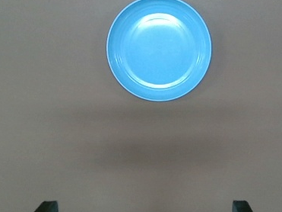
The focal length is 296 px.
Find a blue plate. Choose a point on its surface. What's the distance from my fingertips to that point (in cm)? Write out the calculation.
Where the fingertips would meet: at (146, 207), depth ≈ 16.4 cm
Blue plate: at (159, 47), depth ≈ 57.2 cm
Forward = object depth - fingertip depth = 57.2 - 16.4 = 40.8 cm
Right of the fingertips ≈ -0.1 cm
Down from the fingertips ≈ -15.5 cm
Straight-line distance = √(forward² + right² + down²) = √(40.8² + (-0.1)² + (-15.5)²) = 43.6 cm
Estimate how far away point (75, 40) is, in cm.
57.4
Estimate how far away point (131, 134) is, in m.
0.615
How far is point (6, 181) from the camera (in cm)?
63.2
